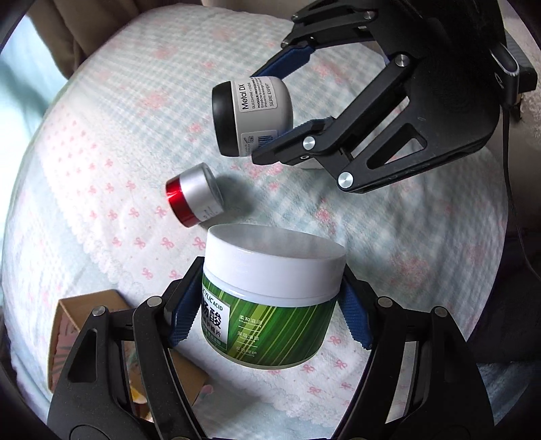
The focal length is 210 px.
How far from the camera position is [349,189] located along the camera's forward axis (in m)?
0.09

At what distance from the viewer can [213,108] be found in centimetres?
11.2

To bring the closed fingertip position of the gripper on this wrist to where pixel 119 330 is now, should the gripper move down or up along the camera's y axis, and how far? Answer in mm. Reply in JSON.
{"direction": "down", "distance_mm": 17}

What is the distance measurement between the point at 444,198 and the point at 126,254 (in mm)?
402

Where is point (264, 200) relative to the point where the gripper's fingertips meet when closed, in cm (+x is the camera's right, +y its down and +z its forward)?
(-0.7, -4.2, 8.2)

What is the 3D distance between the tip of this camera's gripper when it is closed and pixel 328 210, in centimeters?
10.1

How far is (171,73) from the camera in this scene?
0.786 feet

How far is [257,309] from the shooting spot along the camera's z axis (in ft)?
0.24

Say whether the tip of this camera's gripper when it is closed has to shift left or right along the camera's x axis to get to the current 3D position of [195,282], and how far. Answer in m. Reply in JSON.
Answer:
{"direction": "left", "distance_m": 0.037}

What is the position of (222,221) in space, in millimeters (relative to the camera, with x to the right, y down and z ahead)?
(-50, 14, 210)

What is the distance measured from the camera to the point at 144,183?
0.710 feet

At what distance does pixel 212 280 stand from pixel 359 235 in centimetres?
16.3

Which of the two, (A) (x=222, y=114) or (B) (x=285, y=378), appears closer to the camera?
(A) (x=222, y=114)

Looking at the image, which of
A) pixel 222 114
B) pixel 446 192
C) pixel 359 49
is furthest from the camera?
pixel 359 49

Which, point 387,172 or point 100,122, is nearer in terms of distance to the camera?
point 387,172

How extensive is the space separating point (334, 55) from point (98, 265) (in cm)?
44.6

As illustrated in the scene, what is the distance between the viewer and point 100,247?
203 millimetres

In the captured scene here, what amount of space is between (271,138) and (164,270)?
0.18 meters

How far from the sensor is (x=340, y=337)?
182mm

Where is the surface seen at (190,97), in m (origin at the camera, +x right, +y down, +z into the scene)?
(-0.105, -0.144, 0.231)

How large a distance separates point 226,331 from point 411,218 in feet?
0.71

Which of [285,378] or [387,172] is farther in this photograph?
[285,378]

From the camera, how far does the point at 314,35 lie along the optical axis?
0.09m

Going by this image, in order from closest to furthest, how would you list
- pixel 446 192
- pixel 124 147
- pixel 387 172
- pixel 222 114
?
pixel 387 172 < pixel 222 114 < pixel 446 192 < pixel 124 147

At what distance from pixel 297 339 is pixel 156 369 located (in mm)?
58

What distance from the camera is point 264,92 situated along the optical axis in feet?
0.37

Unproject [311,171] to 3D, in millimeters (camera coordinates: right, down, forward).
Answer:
(42, -38, 215)
